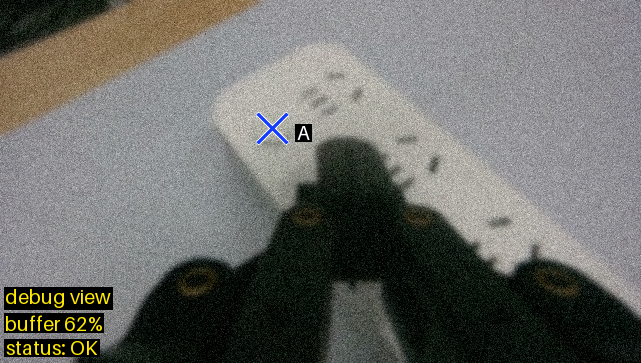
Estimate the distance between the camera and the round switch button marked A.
0.126 m

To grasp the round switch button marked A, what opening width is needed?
0.014 m

